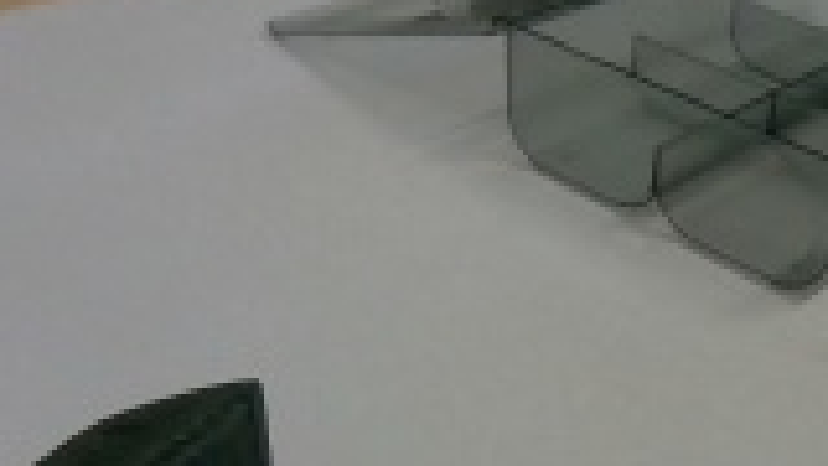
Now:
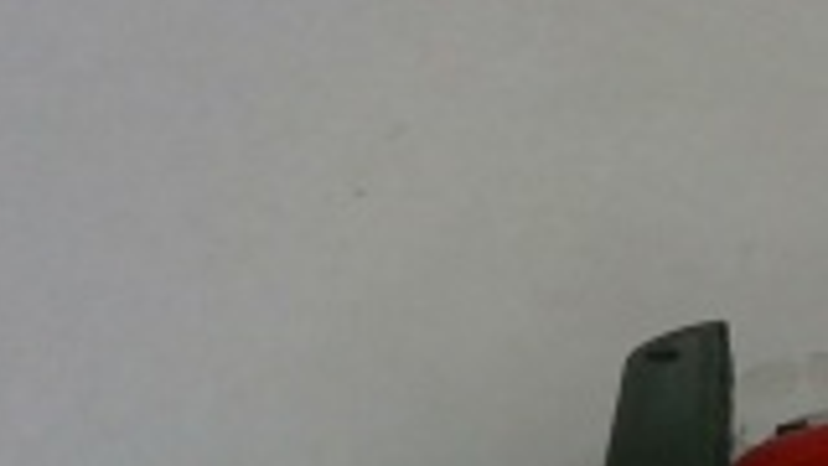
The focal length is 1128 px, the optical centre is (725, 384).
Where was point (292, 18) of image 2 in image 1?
[499, 407]
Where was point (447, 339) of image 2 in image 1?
out of view
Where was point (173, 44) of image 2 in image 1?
[419, 414]
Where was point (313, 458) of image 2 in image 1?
out of view
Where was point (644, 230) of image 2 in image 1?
out of view
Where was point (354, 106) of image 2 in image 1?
out of view
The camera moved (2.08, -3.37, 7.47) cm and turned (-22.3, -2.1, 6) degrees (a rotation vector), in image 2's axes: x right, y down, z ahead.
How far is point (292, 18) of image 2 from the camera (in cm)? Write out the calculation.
In image 1: (499, 407)
Lens distortion: small
Without the rotation = (499, 407) rotated by (22.3, 2.1, -6) degrees = (508, -26)
Parallax in x = 508 - 292 = 216 px
Pixels from centre = 508 - 725 = -217 px
Depth = (focal length × move right - pixels from centre × move ahead) / parallax = (1128 × 2.08 - (-217) × 7.47) / 216 = (2346.24 - (-1620.99)) / 216 = 3967.23 / 216 = 18.4 cm
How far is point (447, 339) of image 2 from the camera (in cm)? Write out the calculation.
In image 1: out of view, so can't triangulate
Depth by eye ≈ 15.2 cm
